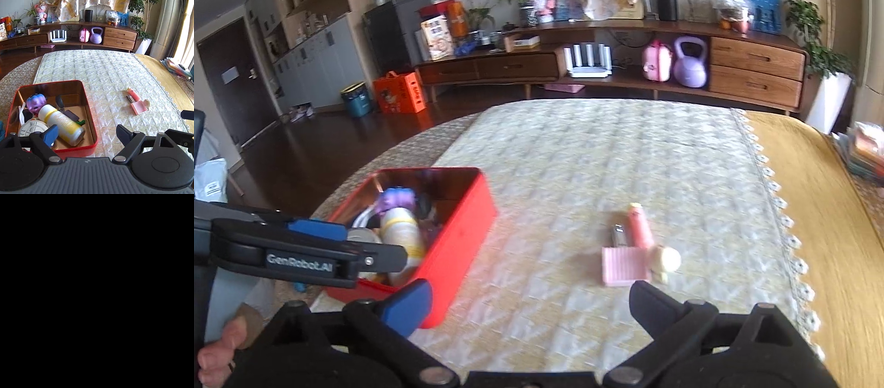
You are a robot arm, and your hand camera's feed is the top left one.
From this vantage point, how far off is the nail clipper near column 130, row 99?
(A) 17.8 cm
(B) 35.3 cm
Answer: B
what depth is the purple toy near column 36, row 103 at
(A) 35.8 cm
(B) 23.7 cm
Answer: B
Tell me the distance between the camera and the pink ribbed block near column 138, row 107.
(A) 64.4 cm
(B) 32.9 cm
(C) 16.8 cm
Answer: B
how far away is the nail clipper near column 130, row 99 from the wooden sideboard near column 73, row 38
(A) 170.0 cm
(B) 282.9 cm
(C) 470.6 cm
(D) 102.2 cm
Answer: A
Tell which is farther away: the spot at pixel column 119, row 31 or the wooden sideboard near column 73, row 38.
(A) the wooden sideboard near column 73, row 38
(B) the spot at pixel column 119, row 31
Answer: A
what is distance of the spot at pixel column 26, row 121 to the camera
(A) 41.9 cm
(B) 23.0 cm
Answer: B
